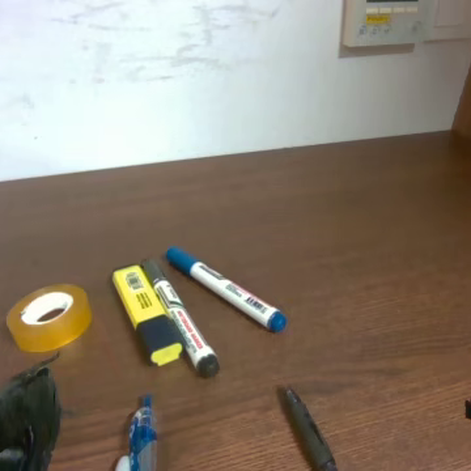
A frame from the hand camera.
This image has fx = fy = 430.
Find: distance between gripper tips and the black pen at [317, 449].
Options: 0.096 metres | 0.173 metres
0.173 metres
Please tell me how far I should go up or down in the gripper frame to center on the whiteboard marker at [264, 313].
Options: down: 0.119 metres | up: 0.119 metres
down: 0.119 metres
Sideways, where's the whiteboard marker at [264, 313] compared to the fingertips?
left: 0.004 metres
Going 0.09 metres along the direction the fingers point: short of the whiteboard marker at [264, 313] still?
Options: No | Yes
Yes
